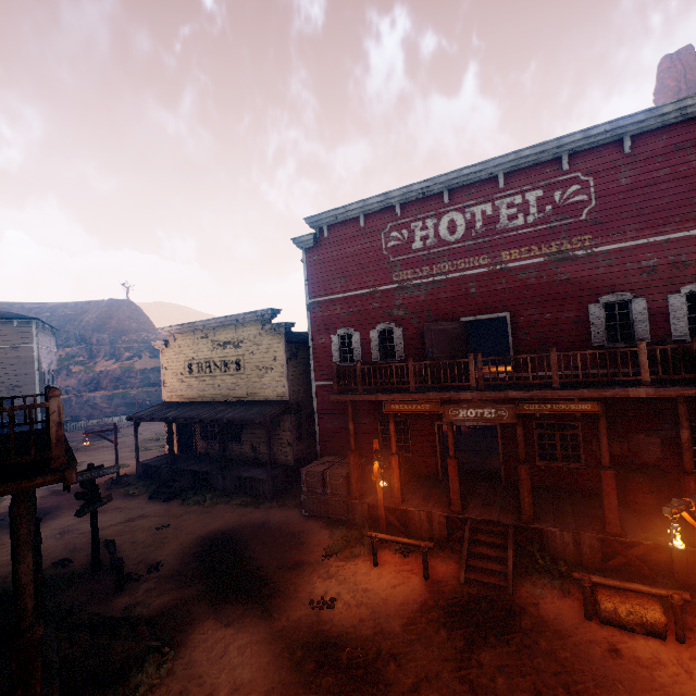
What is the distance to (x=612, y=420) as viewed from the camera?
11.3m

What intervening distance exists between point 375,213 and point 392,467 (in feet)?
34.4

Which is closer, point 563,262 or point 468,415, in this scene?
point 468,415

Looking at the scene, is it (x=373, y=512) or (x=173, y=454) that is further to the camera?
(x=173, y=454)

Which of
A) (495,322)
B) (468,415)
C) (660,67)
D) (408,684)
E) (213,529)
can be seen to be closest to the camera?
(408,684)

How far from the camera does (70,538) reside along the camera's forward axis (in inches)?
528

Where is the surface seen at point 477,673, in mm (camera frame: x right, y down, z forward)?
(2451, 6142, 6562)

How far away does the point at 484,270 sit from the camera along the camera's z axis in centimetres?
1310

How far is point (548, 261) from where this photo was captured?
12.1 meters

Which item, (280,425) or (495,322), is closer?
(280,425)

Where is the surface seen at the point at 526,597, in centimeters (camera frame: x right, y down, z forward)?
(432, 603, 841)

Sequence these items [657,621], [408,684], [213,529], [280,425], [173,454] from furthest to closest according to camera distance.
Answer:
1. [173,454]
2. [280,425]
3. [213,529]
4. [657,621]
5. [408,684]

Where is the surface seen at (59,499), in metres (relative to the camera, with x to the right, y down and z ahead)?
(-14.93, 7.85, 18.00)

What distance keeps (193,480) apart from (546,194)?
789 inches

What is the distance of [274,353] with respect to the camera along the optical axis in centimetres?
1784

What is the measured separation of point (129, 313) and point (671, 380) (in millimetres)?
79062

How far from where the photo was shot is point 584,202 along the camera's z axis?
1162 cm

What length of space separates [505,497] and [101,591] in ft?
41.5

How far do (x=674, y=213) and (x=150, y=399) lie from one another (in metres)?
53.0

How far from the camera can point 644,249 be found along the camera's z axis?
1088 cm

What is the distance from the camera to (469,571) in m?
9.34

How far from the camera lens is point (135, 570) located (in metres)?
10.9

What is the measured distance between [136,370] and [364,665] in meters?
54.6
